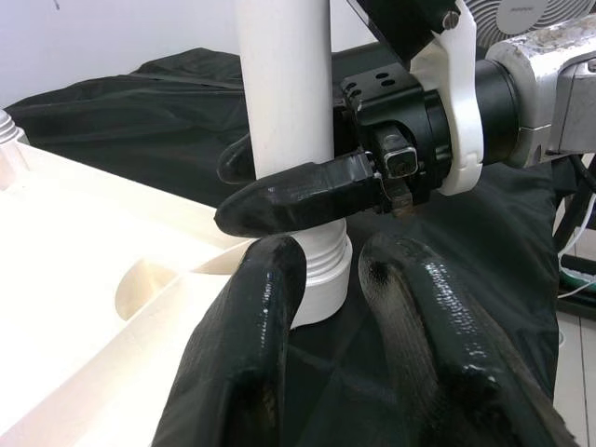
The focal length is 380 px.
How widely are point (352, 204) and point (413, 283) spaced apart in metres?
0.085

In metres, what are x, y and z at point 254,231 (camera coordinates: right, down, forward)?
(-0.019, 0.003, 0.157)

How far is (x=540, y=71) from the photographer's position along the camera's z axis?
5.71 inches

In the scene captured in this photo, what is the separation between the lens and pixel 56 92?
1.631 feet

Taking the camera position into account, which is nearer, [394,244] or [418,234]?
[394,244]

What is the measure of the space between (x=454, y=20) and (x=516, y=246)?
211mm

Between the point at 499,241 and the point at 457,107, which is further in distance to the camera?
the point at 499,241

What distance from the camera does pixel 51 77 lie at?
47.2cm

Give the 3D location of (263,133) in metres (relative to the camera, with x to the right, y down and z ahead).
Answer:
(-0.016, -0.039, 0.163)

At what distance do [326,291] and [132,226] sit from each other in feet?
0.492

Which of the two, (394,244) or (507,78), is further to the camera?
(507,78)

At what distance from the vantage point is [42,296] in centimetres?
23.9

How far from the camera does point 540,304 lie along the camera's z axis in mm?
250

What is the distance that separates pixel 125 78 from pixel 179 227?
395 mm

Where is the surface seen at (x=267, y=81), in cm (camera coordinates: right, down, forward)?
(-1.3, -5.7, 15.3)

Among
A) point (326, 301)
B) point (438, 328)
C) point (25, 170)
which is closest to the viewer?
point (438, 328)

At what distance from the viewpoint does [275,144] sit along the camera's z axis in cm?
16.3

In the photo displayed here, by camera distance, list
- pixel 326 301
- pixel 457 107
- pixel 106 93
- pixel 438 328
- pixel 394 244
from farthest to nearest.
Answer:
pixel 106 93 → pixel 326 301 → pixel 457 107 → pixel 394 244 → pixel 438 328

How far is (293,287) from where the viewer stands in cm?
8.7

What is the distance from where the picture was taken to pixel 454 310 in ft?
0.207

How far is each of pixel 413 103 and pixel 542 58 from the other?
0.051 meters

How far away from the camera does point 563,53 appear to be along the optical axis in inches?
5.71

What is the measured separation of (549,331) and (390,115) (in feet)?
0.605
